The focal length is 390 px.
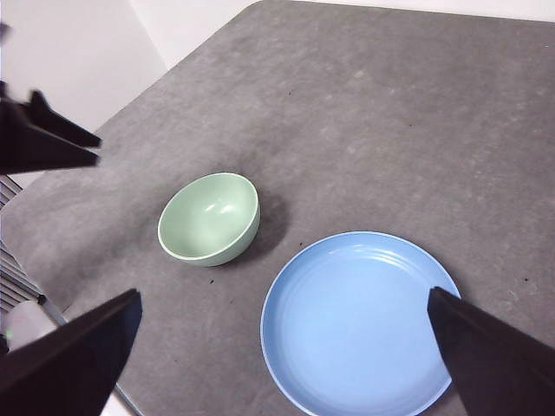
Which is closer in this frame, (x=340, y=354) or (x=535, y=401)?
(x=535, y=401)

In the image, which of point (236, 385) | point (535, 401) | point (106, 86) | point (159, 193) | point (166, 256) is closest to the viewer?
point (535, 401)

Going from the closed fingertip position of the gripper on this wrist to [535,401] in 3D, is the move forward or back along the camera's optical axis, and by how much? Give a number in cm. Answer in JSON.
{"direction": "back", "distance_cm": 4.6}

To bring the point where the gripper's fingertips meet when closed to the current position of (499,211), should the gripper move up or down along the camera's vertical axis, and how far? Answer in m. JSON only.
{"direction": "up", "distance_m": 0.025}

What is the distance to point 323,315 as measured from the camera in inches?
16.37

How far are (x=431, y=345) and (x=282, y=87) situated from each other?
20.04 inches

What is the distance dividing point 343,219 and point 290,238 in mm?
71

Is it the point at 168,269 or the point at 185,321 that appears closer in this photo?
the point at 185,321

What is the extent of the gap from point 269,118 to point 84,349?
1.980ft

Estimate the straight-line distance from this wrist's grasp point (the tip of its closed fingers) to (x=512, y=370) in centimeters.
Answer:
6.2

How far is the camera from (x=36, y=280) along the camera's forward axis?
0.58 m

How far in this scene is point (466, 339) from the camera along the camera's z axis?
0.328 feet

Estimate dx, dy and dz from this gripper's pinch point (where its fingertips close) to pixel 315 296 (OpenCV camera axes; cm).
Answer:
(3.3, 7.0, 30.7)

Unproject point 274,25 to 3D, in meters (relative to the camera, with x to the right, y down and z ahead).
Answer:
(-0.022, -0.401, 0.867)

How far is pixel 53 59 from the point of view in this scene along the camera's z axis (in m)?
1.24

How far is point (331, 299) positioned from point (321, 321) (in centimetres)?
2.6

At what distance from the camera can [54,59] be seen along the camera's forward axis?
4.069ft

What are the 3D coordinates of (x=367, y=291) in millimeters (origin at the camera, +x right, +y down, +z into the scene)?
(89, 91, 421)

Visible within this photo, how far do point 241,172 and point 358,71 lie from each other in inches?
10.79

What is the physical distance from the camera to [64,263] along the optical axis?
0.59 m

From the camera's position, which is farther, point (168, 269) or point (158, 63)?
point (158, 63)

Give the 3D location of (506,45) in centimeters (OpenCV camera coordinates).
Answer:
(34.6, -25.1, 61.0)

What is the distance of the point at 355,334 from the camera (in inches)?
15.63

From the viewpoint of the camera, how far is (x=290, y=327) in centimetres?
41.7

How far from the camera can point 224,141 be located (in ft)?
2.18

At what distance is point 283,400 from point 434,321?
31.2cm

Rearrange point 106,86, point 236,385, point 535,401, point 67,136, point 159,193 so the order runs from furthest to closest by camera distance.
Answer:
point 106,86
point 159,193
point 236,385
point 67,136
point 535,401
